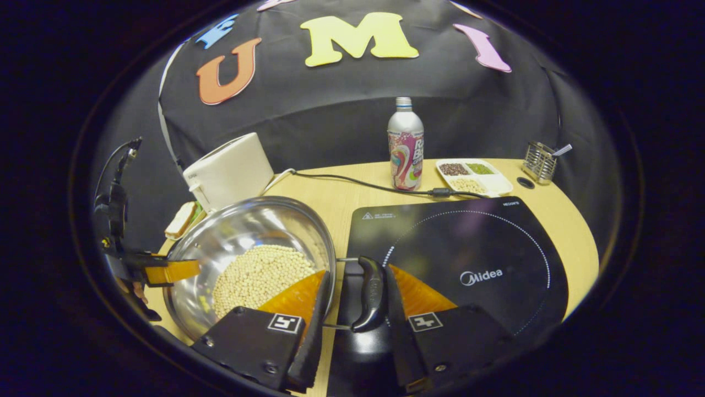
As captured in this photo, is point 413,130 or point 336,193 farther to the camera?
point 336,193

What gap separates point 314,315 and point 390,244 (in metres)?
0.123

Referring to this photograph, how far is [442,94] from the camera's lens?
1.332 ft

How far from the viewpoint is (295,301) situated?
0.088 metres

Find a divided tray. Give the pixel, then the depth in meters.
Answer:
[475, 175], 0.323 meters

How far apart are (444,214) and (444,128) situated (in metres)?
0.446

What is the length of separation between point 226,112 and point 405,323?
29.02 inches

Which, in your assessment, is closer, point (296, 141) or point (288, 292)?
point (288, 292)

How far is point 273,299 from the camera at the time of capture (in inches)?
3.42

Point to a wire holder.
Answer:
(538, 162)

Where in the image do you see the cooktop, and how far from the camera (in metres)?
(468,242), 0.159 metres

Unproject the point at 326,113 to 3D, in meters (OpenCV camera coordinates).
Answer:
(-0.085, -0.311, 0.479)

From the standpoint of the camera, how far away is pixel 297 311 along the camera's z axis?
0.078 metres

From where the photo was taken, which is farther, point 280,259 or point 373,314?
point 280,259

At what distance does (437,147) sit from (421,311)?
0.584 m

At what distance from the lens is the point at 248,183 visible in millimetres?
364

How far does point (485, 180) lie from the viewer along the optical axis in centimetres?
30.2

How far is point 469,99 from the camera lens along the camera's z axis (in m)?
0.393

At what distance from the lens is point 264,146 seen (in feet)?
1.728

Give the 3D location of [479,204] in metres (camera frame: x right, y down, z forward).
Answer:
(0.172, 0.002, 0.200)

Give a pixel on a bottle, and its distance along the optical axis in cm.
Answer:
(405, 146), 27.5 cm
